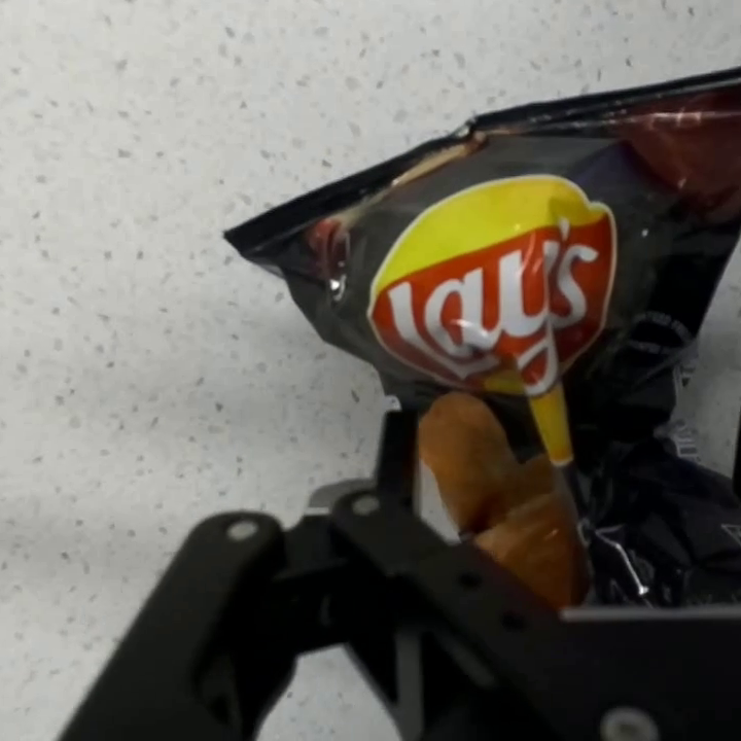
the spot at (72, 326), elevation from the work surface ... 0.0 inches
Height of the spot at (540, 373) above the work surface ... 2.8 inches
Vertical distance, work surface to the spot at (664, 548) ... 2.2 inches
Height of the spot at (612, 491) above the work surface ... 1.7 inches
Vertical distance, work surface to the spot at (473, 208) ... 2.2 inches
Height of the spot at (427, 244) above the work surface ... 2.2 inches
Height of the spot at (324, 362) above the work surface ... 0.0 inches
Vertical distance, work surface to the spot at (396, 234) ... 1.9 inches
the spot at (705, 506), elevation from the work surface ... 1.8 inches
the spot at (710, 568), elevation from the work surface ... 2.3 inches
